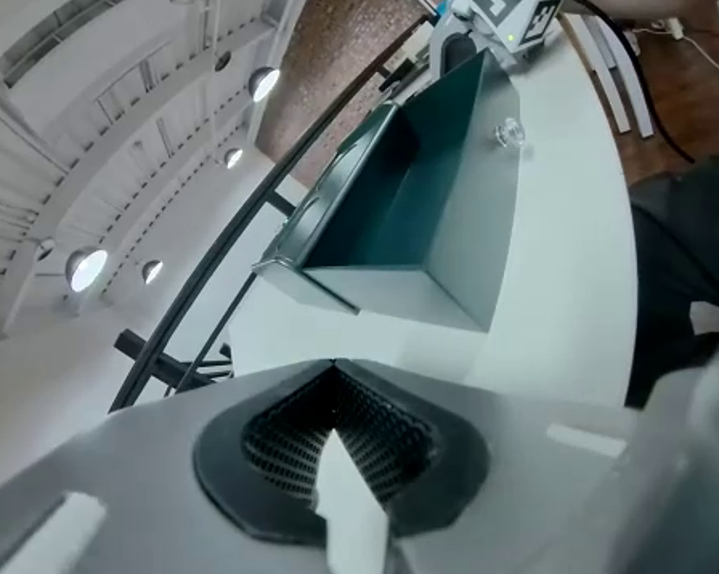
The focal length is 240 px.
the depth at the surface at <182, 273>? Answer in centimeters. Tell me briefly.
Around 343.8 centimeters.

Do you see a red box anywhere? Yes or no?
No

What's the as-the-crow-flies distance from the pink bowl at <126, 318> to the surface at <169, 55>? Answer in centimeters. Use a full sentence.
I'd need a view that shows the pink bowl, and this one doesn't.

Do you have the box in sight? Yes or no?
Yes

